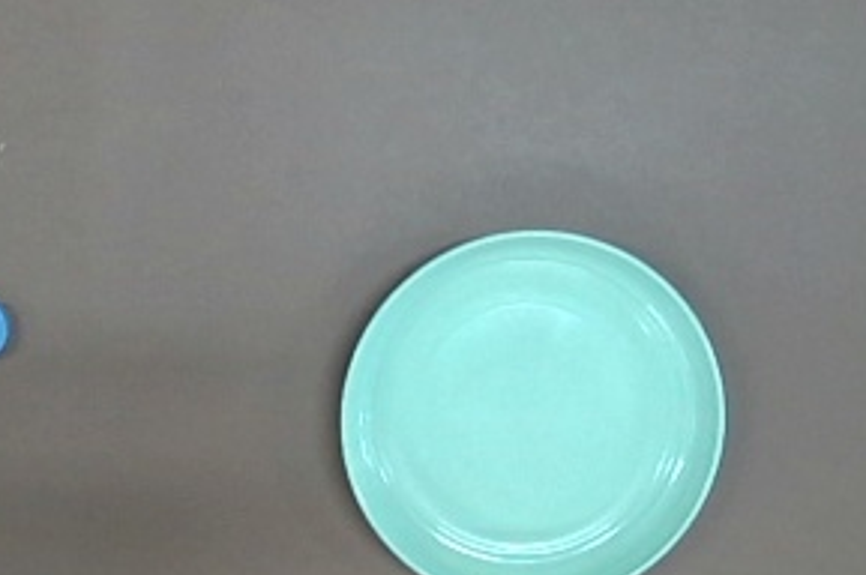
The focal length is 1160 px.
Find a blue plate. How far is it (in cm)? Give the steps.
Position in the image: (528, 405)
Edges: (343, 419), (723, 419)
Size in pixels = 723 - 343 = 380 px
Real size: about 19.8 cm
Depth = focal length * real size / size in pixels = 1160 * 19.8 / 380 = 60.4 cm
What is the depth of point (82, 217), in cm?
61.2
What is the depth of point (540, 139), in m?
0.60
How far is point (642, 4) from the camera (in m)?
0.59
